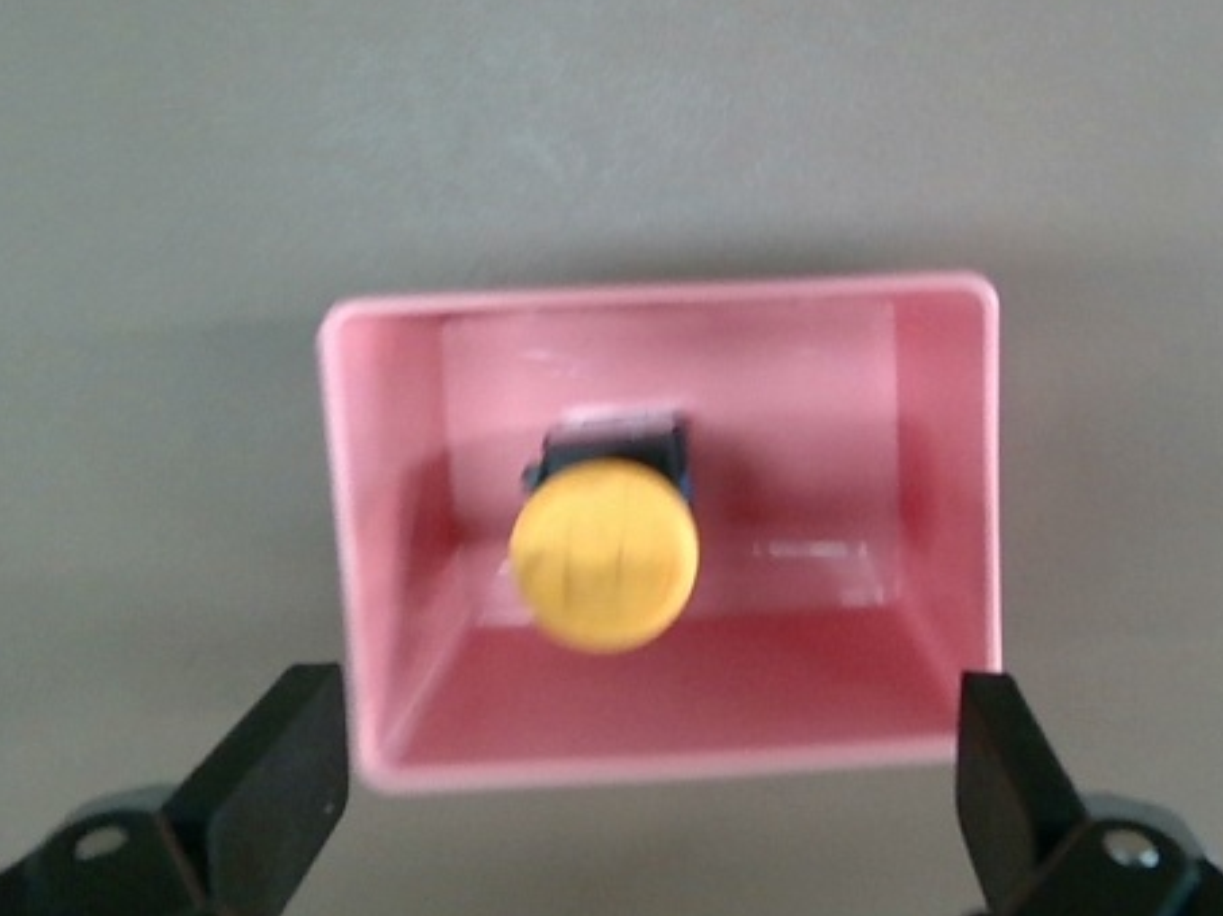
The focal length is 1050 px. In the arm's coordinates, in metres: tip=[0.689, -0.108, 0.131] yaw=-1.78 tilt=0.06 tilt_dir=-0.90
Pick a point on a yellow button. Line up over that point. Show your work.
Yellow button: at (606, 544)
Spot straight below the gripper: (666, 589)
Error right in the image ≈ -0.012 m
Error up in the image ≈ 0.010 m
Image right, in the arm's axes = (cos(yaw), sin(yaw)) = (cos(-1.78), sin(-1.78)) = (-0.208, -0.978)
Image up, in the arm's axes = (-sin(yaw), cos(yaw)) = (0.978, -0.208)
Move = error right · image right + error up · image up = -0.012 · (-0.208, -0.978) + 0.010 · (0.978, -0.208) = (0.012, 0.010) m
Goal = tip + move = (0.689, -0.108) + (0.012, 0.010) = (0.701, -0.098) m
Length of the move = √(0.012² + 0.010²) = 0.016 m
Already lined up (within 0.02 m)? 0.016 < 0.02, so yes
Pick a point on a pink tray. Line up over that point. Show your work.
Pink tray: at (835, 395)
Spot straight below the gripper: (666, 589)
Error right in the image ≈ 0.047 m
Error up in the image ≈ 0.027 m
Image right, in the arm's axes = (cos(yaw), sin(yaw)) = (cos(-1.78), sin(-1.78)) = (-0.208, -0.978)
Image up, in the arm's axes = (-sin(yaw), cos(yaw)) = (0.978, -0.208)
Move = error right · image right + error up · image up = 0.047 · (-0.208, -0.978) + 0.027 · (0.978, -0.208) = (0.017, -0.052) m
Goal = tip + move = (0.689, -0.108) + (0.017, -0.052) = (0.706, -0.160) m
Length of the move = √(0.017² + (-0.052)²) = 0.055 m
Already lined up (within 0.02 m)? 0.055 ≥ 0.02, so no
